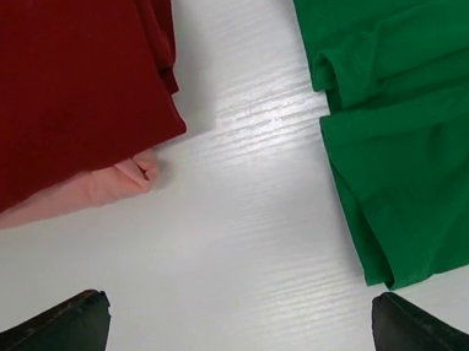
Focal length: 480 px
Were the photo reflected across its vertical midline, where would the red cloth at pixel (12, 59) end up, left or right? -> right
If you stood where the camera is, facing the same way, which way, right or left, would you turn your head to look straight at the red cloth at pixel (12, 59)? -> left
